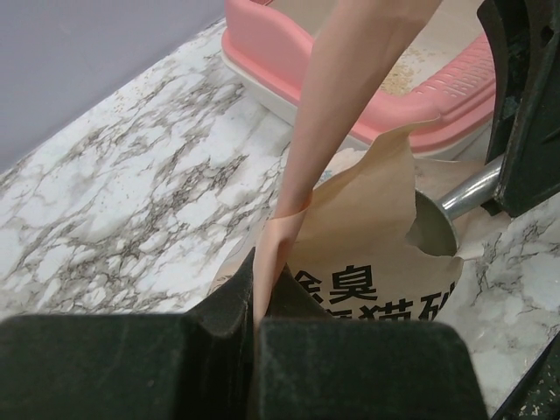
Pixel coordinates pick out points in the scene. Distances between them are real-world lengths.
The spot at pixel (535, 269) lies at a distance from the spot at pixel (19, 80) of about 0.735 meters.
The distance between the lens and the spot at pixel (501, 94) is 0.192 meters.
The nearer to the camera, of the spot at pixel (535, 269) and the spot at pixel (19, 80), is the spot at pixel (535, 269).
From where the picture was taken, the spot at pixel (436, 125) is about 0.302 meters away.
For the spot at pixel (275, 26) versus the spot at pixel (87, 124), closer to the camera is the spot at pixel (275, 26).
